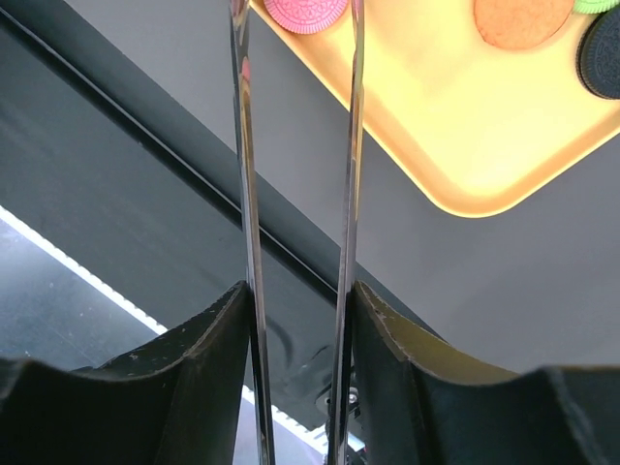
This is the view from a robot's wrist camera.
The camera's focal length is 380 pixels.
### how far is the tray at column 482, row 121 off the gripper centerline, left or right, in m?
Seen from the wrist camera, the tray at column 482, row 121 is offset from the fingertips by 0.10 metres right.

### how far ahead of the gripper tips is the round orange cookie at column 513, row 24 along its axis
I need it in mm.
The approach-axis offset between the TCP and the round orange cookie at column 513, row 24 is 114 millimetres.

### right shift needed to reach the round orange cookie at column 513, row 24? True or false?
true

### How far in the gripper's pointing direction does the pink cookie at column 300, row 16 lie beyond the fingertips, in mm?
The forward distance from the fingertips along the gripper's axis to the pink cookie at column 300, row 16 is 127 millimetres.

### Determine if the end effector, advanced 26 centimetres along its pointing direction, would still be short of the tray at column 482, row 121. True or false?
false

